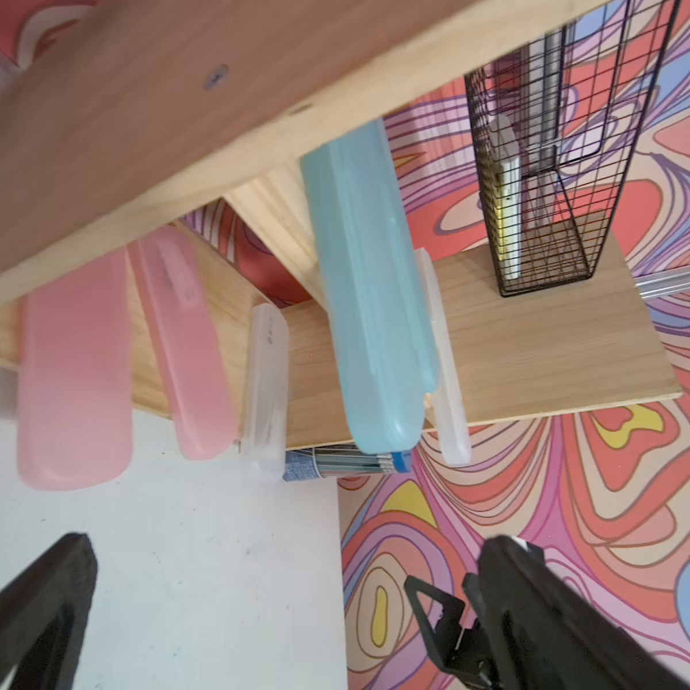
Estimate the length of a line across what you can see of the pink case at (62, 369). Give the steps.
True span ≈ 7.4 cm
Edges: (19, 369), (130, 369)
Span in the image = 130 − 19 = 111 px
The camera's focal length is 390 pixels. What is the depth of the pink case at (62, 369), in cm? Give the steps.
Distance = focal length × true span / span in the image = 390 × 7.4 / 111 = 26.0 cm
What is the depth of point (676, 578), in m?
0.577
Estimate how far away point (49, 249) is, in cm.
15.1
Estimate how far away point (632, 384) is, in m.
0.354
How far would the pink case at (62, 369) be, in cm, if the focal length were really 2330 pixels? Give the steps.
Distance = focal length × true span / span in the image = 2330 × 7.4 / 111 = 155.3 cm
